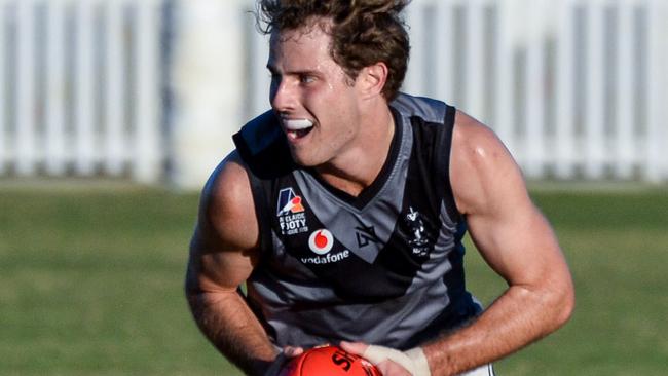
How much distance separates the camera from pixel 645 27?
35.4 m

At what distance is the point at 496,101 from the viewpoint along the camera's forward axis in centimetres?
3553

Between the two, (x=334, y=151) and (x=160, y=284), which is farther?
(x=160, y=284)

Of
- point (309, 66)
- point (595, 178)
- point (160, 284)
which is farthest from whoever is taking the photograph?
point (595, 178)

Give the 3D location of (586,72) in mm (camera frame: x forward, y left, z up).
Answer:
(35656, -2520, 1155)

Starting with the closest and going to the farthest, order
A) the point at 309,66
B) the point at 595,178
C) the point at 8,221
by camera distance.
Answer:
the point at 309,66 < the point at 8,221 < the point at 595,178

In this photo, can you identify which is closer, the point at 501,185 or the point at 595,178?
the point at 501,185

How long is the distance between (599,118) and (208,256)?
23.7 meters

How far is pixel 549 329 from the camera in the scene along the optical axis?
11953 millimetres

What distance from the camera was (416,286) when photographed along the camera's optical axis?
12297mm

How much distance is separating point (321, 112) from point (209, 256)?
44.4 inches

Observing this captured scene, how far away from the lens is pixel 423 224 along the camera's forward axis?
11828mm

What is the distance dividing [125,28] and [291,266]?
24192 millimetres

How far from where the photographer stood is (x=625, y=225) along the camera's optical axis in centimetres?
2998

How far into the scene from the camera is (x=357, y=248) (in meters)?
11.9

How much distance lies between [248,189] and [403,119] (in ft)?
1.89

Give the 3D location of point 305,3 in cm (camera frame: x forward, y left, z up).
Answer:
(1129, 9, 58)

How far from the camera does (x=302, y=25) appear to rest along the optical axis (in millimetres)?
11180

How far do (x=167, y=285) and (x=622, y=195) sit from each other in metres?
10.3

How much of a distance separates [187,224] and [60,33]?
22.0ft

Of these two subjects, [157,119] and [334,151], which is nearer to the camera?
[334,151]

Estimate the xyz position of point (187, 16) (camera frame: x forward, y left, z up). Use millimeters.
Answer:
(34312, 1408, 1645)

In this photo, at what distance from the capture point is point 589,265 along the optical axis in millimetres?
26000
